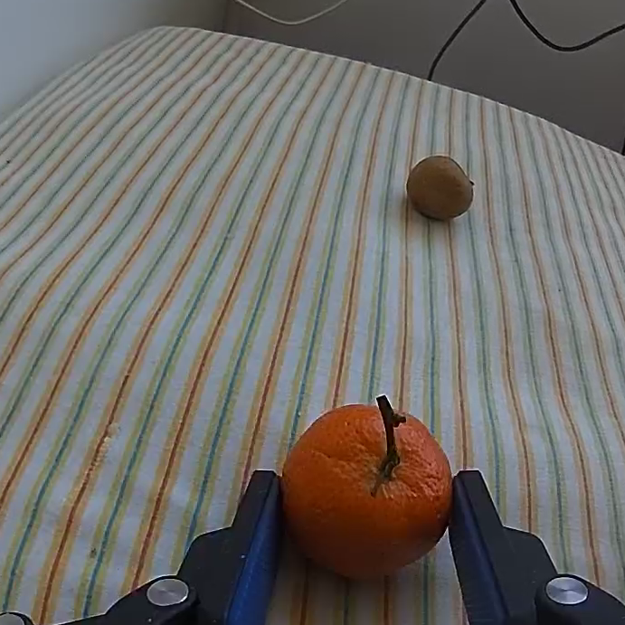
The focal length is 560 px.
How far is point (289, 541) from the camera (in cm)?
11.9
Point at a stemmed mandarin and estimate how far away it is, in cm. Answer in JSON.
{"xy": [368, 502], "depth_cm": 10.1}
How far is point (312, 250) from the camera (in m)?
0.187
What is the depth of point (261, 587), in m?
0.090
